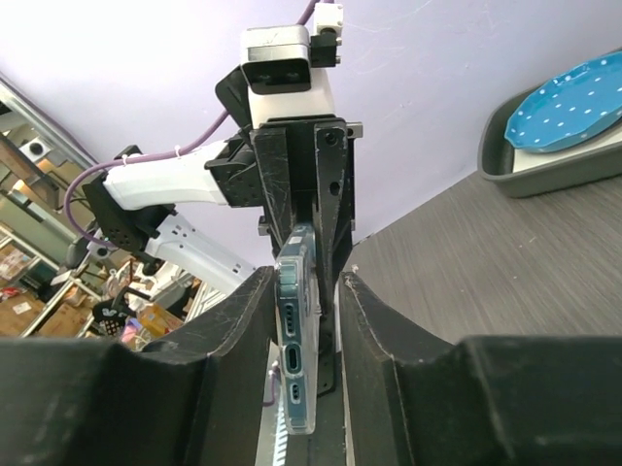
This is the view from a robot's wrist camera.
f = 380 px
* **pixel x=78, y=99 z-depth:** 76.0 cm
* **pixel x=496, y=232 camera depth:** 58.6 cm
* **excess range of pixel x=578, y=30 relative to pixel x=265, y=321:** 54.4 cm
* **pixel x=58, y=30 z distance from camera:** 69.2 cm
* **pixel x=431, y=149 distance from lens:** 78.7 cm
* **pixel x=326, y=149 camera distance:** 25.1 cm
